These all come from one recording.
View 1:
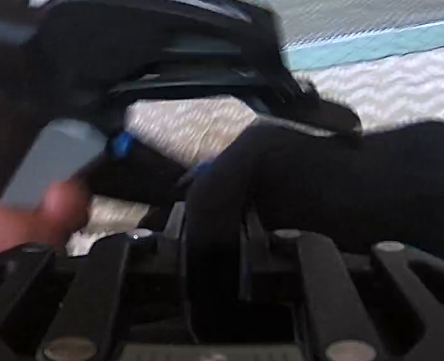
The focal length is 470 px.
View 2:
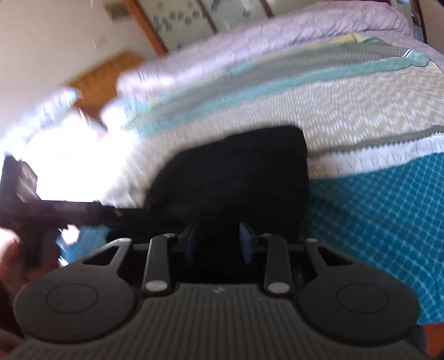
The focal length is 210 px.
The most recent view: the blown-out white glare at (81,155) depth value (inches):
38.7
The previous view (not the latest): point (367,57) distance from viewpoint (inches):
23.7
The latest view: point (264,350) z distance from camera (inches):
1.3
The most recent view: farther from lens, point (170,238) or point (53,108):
point (53,108)
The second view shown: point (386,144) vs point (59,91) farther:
point (59,91)
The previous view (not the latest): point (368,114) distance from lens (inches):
19.6
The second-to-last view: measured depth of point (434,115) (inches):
18.0
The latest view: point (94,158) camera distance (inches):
36.6
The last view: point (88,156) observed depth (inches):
40.0
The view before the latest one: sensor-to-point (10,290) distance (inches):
2.9
